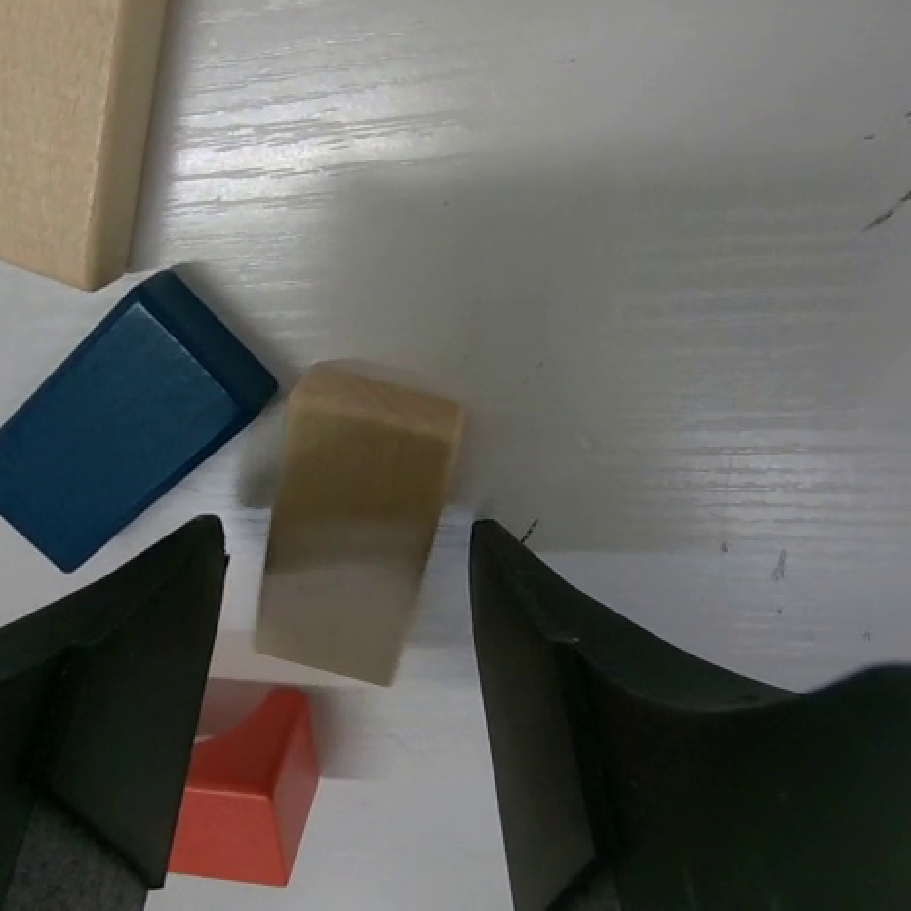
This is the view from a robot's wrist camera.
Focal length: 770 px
Would shifting the pale wood block at column 47, row 53 a little to the right in the picture bring it closer to the orange-red block at column 250, row 789 there?
Answer: yes
Coming at the pale wood block at column 47, row 53 from the side opposite the orange-red block at column 250, row 789: is that the right or left in the camera image?
Answer: left
If each half of the frame held a separate inventory, which half's inventory, right or left, would be missing the blue block at column 158, row 385?
Answer: right
Rejecting the object shown higher in the frame, which of the blue block at column 158, row 385 or the orange-red block at column 250, row 789 would be chosen?
Answer: the orange-red block
To reach the blue block at column 158, row 385 from the image centre, should the gripper move away from or towards the image's left edge?
Answer: towards
